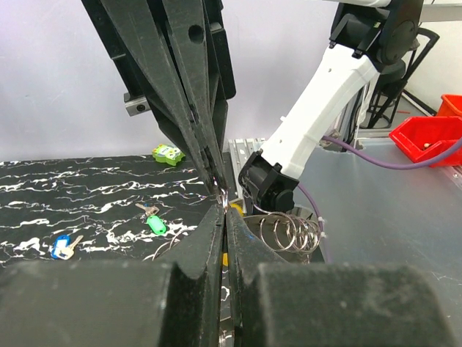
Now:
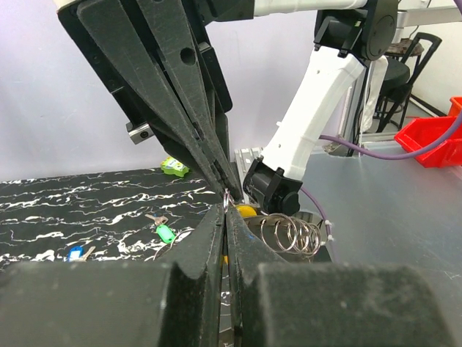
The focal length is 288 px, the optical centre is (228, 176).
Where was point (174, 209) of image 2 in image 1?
[166, 199]
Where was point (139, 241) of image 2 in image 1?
[129, 232]
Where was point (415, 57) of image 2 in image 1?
[410, 52]
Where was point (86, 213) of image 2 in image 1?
[74, 199]
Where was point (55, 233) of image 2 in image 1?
[40, 220]
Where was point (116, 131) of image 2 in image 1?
[106, 114]
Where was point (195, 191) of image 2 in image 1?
[187, 181]
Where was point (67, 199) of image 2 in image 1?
[54, 184]
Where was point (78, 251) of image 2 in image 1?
[65, 240]
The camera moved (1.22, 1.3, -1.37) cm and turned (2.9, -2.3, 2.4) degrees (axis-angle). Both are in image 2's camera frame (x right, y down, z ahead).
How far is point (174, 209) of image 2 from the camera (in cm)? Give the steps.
Match in image 1: (166, 199)
Lens distortion: small
With the camera's turn undone = (166, 199) rotated by (-2.9, 2.3, -2.4) degrees = (179, 216)
Parallax in y = 216 − 209 = 7 px, too small to triangulate
Depth by eye ≈ 60.9 cm
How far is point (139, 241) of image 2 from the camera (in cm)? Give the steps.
Match in image 1: (129, 232)
Lens distortion: small
With the camera's turn undone = (129, 232) rotated by (-2.9, 2.3, -2.4) degrees = (143, 250)
Parallax in y = 250 − 241 = 9 px, too small to triangulate
Depth by eye ≈ 54.1 cm
